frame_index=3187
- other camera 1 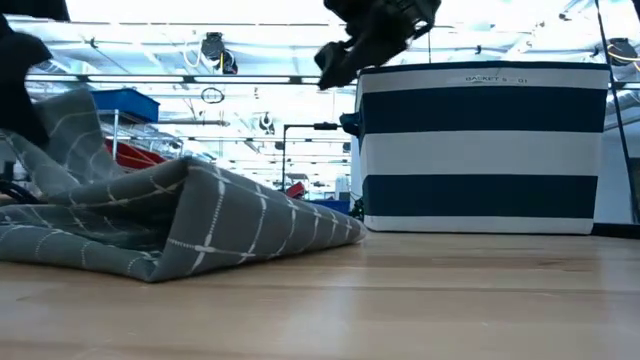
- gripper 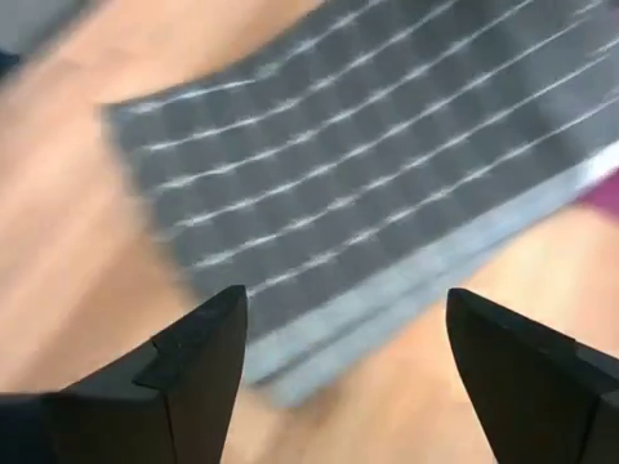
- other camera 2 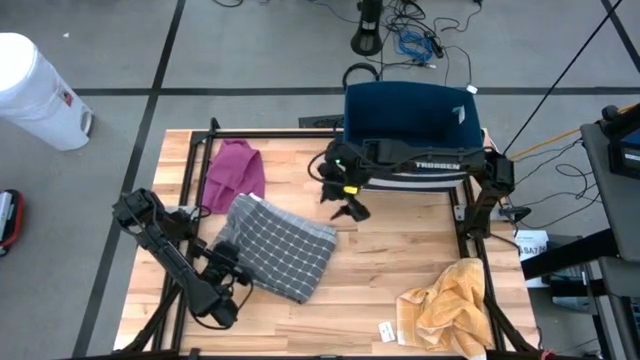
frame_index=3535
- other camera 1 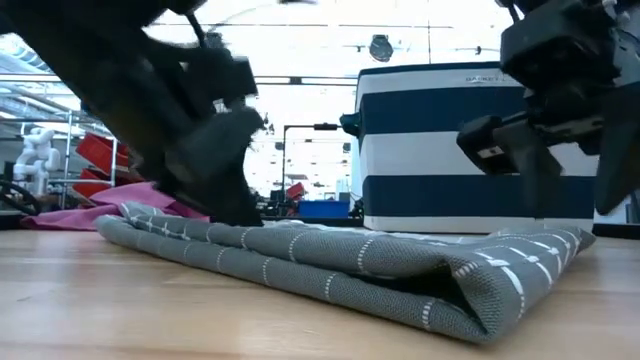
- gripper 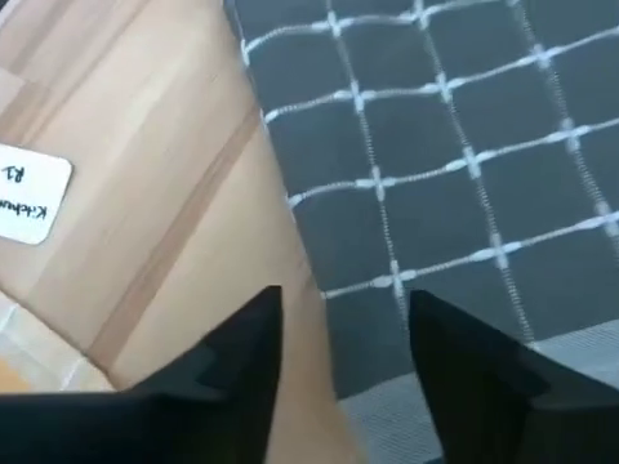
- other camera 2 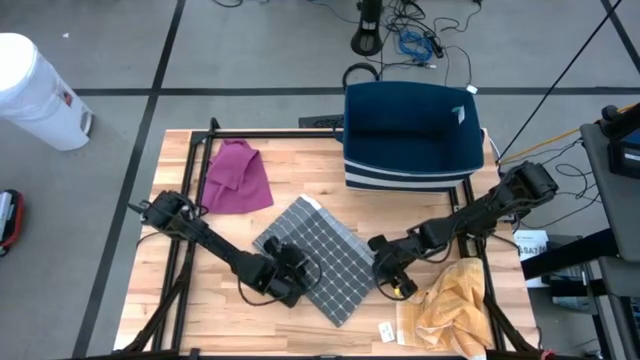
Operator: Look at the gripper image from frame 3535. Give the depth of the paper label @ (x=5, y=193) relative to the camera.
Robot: Approx. 160 mm.
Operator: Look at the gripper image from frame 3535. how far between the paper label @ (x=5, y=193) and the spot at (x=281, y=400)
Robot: Approx. 132 mm.
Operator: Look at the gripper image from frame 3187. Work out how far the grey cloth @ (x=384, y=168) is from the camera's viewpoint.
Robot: Approx. 328 mm.
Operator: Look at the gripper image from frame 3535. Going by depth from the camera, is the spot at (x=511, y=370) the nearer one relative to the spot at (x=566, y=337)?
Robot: Yes.
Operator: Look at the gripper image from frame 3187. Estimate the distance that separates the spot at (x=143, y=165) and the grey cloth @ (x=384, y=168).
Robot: Approx. 194 mm.
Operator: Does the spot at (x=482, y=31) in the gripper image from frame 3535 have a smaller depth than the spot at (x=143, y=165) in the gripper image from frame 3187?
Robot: Yes.
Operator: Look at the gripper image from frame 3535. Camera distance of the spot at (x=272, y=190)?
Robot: Approx. 147 mm.
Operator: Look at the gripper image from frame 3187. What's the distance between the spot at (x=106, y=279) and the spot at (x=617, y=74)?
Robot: Approx. 416 mm.
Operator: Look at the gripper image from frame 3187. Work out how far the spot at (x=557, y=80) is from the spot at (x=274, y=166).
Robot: Approx. 229 mm.
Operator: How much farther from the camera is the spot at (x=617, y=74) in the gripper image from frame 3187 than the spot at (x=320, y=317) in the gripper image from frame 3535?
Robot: 186 mm.
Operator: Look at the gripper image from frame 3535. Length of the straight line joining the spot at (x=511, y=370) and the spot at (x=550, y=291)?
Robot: Approx. 72 mm.
